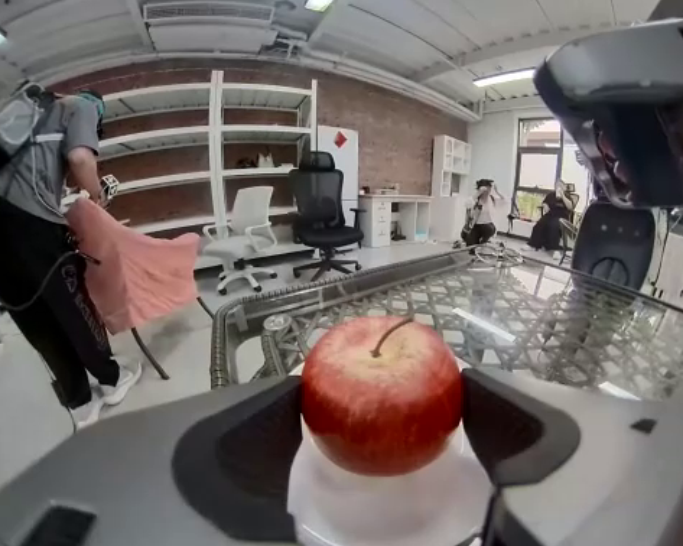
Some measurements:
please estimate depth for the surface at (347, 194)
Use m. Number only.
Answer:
2.284
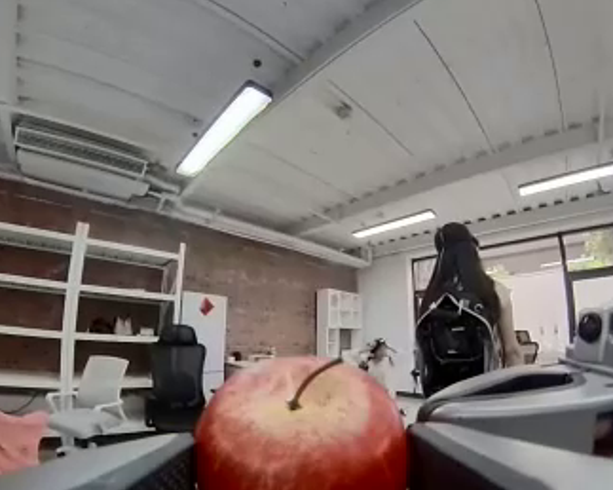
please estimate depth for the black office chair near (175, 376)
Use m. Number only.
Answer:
1.862
